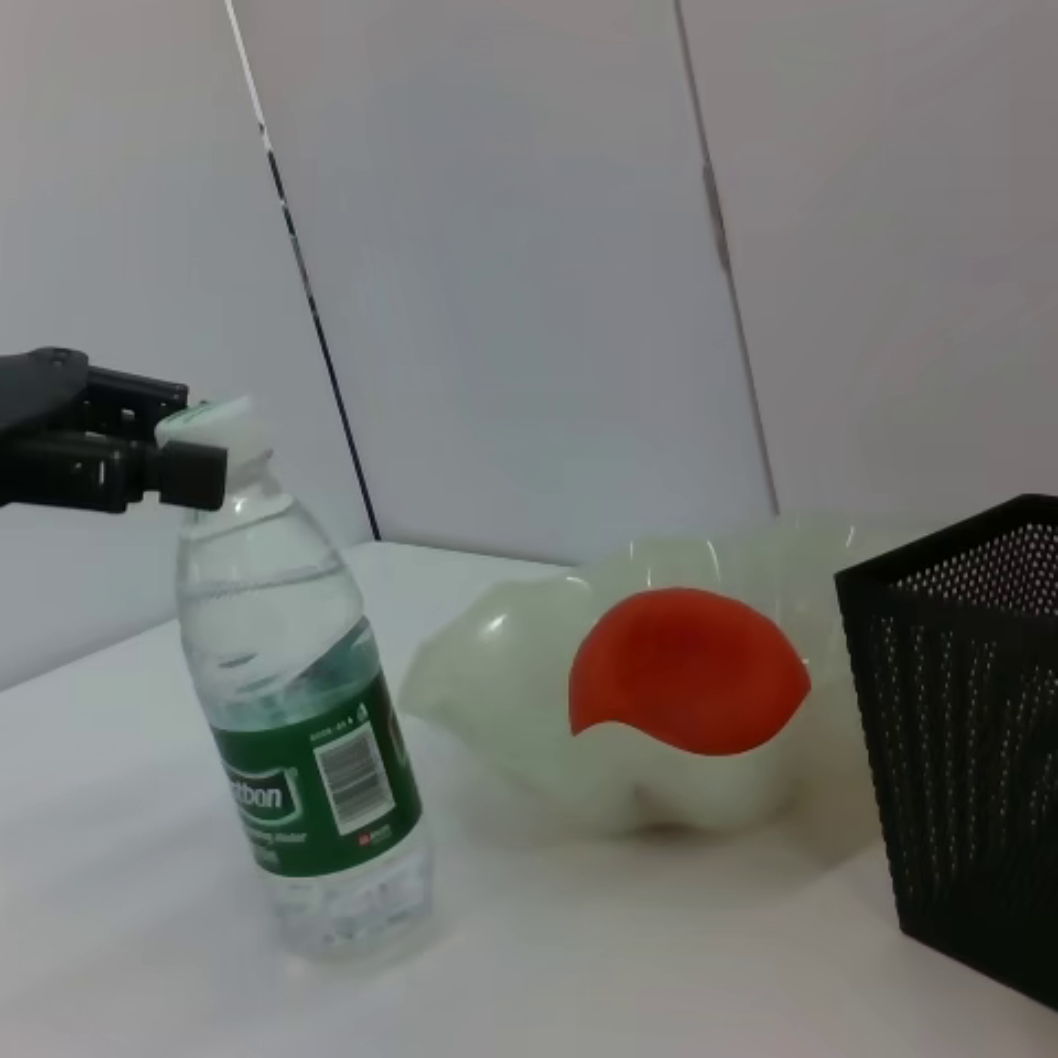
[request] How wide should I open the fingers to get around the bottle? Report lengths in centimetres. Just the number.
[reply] 5.9
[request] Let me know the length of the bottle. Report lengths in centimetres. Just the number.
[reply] 18.1
